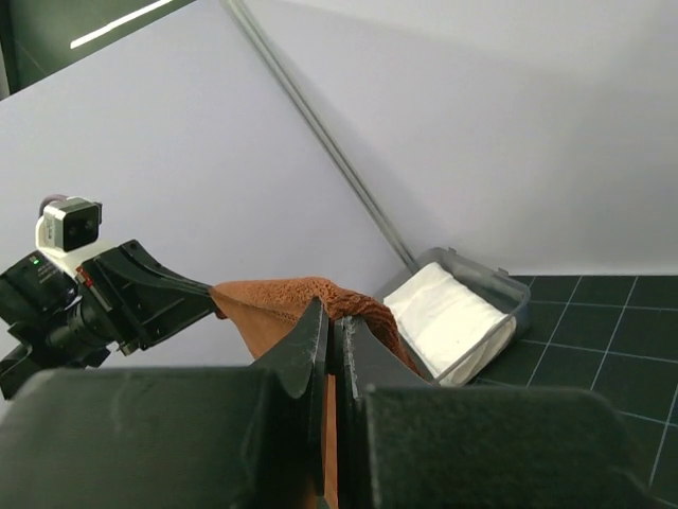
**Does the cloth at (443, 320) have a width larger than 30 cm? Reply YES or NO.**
NO

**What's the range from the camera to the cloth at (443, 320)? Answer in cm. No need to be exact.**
99

